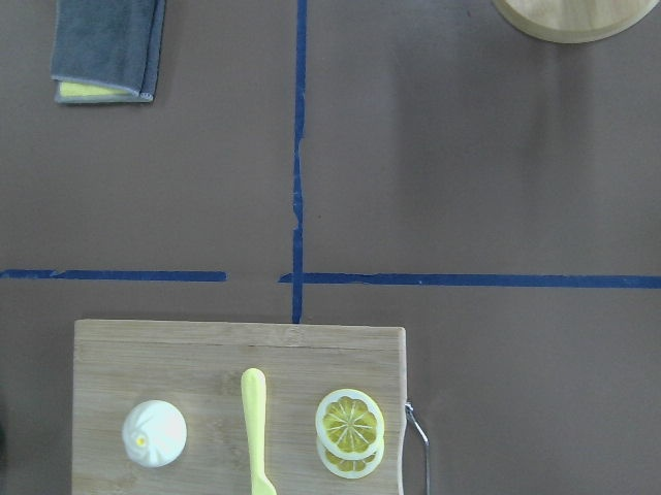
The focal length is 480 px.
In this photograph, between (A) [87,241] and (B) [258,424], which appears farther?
(A) [87,241]

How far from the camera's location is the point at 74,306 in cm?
50.2

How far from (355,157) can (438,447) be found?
26.6cm

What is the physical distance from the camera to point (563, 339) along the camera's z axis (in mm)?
393

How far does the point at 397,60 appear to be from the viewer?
0.436 meters

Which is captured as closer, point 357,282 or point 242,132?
point 357,282

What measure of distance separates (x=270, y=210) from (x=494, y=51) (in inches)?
9.70

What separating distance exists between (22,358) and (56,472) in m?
0.126

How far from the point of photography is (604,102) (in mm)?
394

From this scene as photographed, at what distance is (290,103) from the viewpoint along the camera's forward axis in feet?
1.502

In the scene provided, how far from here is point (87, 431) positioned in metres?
0.471

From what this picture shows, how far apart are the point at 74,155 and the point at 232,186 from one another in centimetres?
18.8

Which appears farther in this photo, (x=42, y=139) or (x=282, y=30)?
(x=42, y=139)

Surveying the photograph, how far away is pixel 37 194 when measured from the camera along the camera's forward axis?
52.0 centimetres

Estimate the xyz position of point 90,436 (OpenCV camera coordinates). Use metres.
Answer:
(-0.238, 0.189, 0.470)

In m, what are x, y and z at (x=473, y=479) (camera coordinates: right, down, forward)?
(0.120, 0.197, 0.403)

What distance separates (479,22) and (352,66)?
118mm

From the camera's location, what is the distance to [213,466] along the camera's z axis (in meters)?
0.438

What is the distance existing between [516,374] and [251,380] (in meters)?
0.228

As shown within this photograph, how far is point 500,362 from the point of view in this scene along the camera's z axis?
0.403 meters

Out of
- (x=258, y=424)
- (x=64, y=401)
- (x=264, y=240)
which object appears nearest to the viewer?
(x=258, y=424)

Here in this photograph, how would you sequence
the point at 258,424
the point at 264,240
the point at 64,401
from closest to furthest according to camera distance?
the point at 258,424, the point at 264,240, the point at 64,401

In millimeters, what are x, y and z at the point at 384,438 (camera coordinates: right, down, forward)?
(45, 164, 405)
